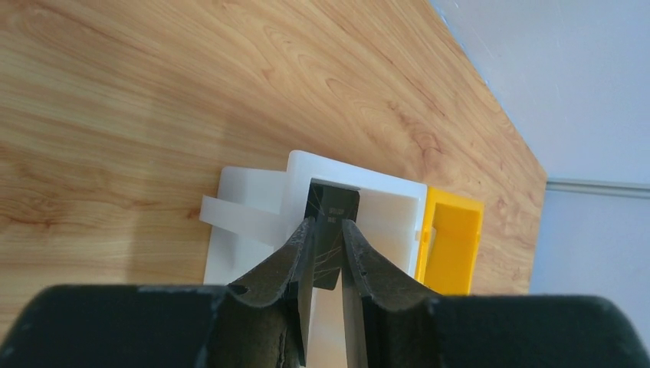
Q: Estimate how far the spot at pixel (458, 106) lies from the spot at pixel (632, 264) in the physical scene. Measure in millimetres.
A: 704 mm.
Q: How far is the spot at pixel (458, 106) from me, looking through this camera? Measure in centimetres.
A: 43.5 cm.
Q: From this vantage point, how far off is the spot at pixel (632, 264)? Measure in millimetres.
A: 775 mm.
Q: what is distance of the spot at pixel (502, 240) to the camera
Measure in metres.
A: 0.639 m.
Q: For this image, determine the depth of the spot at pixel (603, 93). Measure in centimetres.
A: 45.5 cm.
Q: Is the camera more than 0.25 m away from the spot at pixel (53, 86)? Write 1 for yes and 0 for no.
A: 0
